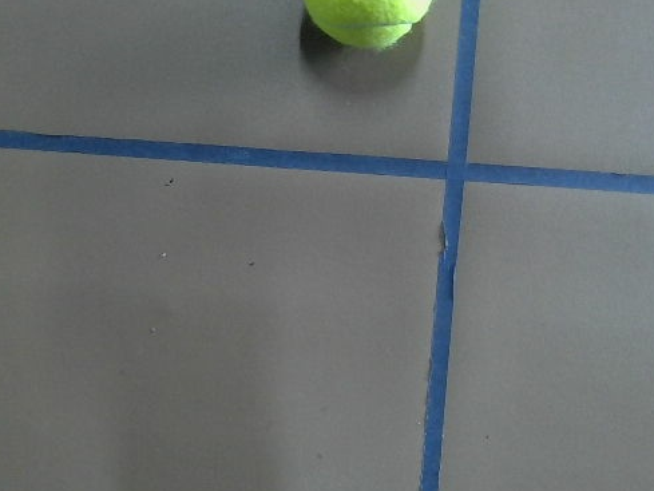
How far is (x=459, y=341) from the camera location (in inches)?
13.72

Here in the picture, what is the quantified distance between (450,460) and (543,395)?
6.4cm

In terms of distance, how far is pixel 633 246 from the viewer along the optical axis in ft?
1.146

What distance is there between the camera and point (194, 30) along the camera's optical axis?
350 millimetres

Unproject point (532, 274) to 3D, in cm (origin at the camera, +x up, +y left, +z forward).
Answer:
(-1.7, -11.5, 34.9)

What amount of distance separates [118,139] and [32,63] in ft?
0.213

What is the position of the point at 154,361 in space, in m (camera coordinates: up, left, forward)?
(-0.067, 0.099, 0.348)

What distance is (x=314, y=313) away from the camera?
1.144ft

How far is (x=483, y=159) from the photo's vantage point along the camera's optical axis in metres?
0.349

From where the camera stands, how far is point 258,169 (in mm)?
349

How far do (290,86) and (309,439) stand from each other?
0.200m

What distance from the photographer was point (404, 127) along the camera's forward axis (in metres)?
0.349

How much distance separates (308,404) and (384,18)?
207 mm

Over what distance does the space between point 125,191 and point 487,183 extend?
20.4 centimetres

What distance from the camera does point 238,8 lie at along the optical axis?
1.148ft

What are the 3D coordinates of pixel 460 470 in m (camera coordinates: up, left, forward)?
(-0.127, -0.076, 0.348)

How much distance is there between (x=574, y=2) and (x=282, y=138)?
17.7cm

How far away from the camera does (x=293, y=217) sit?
0.349 meters
